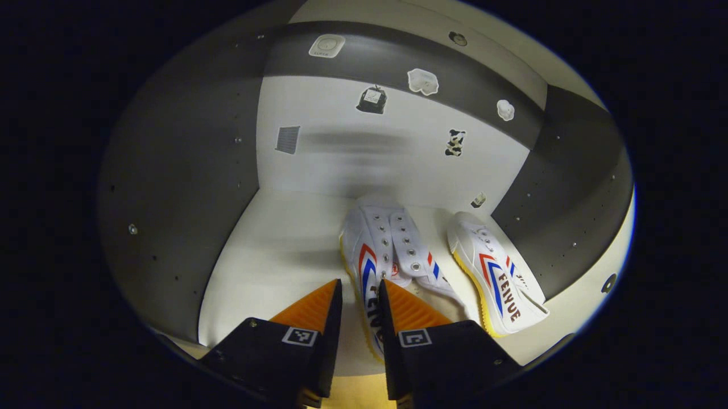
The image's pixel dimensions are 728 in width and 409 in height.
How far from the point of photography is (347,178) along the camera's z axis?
0.27 m

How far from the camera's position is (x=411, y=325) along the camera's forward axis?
7.4 centimetres

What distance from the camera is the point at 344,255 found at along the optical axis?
176 mm

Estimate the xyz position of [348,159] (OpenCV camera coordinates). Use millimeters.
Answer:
(-21, -75, 248)

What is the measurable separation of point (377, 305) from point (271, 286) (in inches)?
3.89

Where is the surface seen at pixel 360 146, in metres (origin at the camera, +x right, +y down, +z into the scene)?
(-0.005, -0.093, 0.235)

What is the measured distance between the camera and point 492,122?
0.680 feet

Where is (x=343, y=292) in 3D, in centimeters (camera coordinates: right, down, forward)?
(-1.9, 9.3, 15.6)

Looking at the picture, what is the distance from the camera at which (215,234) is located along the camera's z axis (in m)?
0.14

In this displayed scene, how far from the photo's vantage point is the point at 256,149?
213 millimetres

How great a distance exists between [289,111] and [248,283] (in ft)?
0.74

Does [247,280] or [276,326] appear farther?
[247,280]

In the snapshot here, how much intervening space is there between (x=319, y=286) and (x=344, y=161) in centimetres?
18.6

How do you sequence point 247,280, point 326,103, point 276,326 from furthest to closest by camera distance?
point 326,103, point 247,280, point 276,326

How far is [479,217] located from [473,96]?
0.29 metres

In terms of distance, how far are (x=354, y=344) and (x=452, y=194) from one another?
307mm

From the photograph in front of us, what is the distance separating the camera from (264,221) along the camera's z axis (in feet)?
0.66

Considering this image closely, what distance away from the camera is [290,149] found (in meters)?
0.23

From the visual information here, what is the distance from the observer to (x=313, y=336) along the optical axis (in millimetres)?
61

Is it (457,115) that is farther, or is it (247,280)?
(457,115)

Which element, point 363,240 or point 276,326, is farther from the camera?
point 363,240

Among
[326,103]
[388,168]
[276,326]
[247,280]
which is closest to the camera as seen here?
[276,326]

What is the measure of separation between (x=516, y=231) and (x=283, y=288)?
1.362 feet
